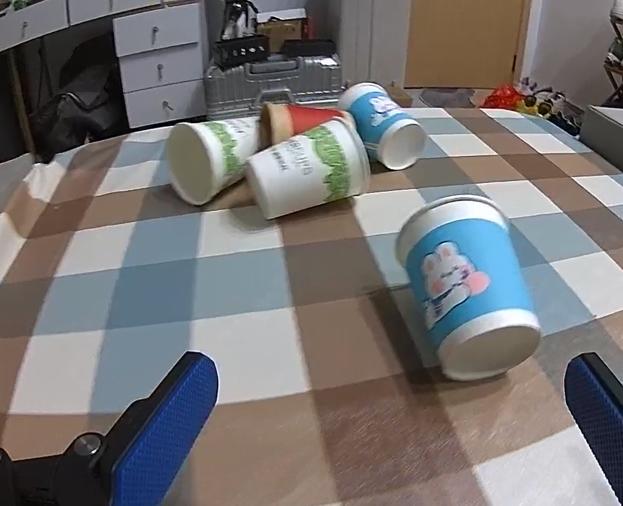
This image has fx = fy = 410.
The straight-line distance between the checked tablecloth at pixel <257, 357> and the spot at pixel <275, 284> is 2.4 inches.
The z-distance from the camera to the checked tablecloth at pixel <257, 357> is 8.7 inches.
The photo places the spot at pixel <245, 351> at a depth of 8.9 inches.
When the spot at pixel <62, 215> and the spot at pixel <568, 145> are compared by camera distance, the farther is the spot at pixel <568, 145>.
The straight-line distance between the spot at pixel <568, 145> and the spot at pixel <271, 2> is 66.8 inches.
